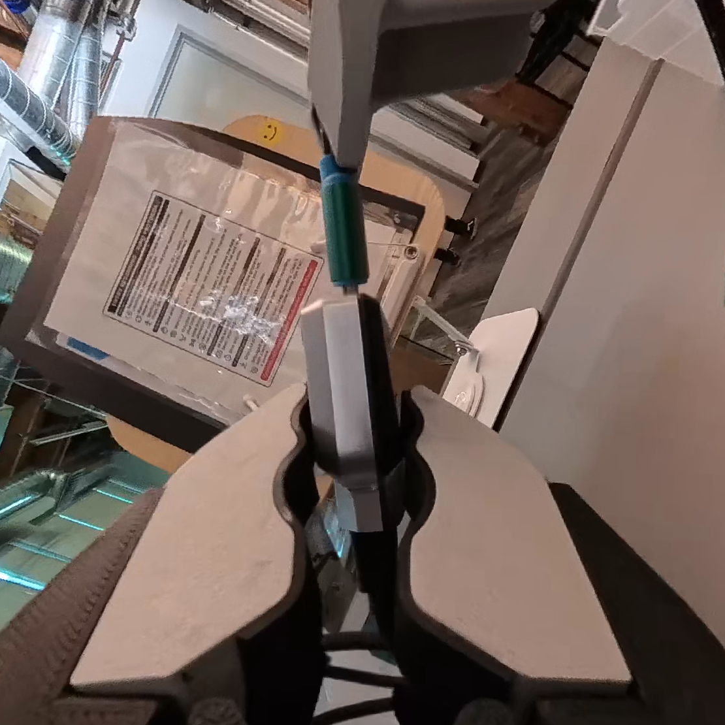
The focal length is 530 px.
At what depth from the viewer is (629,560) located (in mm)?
75

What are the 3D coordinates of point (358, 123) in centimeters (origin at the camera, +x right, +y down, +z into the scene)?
(0.0, -5.6, 13.6)

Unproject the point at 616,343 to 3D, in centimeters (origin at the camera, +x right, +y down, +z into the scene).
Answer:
(17.7, -0.8, 36.7)

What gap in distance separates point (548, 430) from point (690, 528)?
0.514ft

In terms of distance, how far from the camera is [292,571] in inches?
2.90

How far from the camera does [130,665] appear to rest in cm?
6.1

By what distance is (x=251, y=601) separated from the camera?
69 mm

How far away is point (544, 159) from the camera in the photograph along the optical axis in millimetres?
3053

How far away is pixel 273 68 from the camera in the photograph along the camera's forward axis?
4123mm

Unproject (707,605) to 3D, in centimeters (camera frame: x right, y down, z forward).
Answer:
(15.0, 10.7, 21.3)

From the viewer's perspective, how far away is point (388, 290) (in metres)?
0.459

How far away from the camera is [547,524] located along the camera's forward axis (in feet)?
0.270

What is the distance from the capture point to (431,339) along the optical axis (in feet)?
12.315
